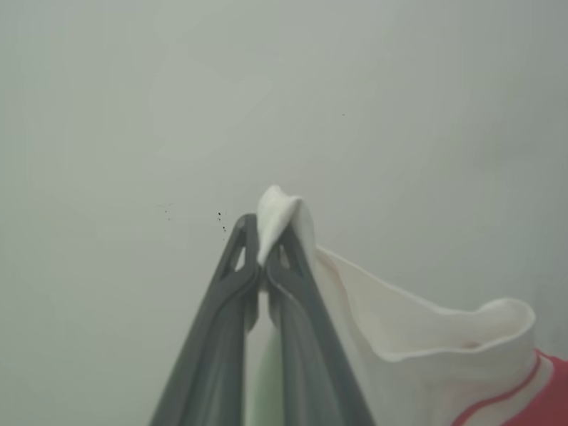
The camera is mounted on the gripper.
| point x=26, y=61 camera depth | 53 cm |
| measured depth of point x=566, y=227 | 80 cm |
| nearer item, point x=561, y=203 vs point x=317, y=81 | point x=317, y=81 |
| point x=541, y=279 vs point x=51, y=75 nearer | point x=51, y=75 |
| point x=75, y=369 depth from viewpoint | 53 cm |
| range point x=26, y=61 to point x=566, y=227 | 113 cm |
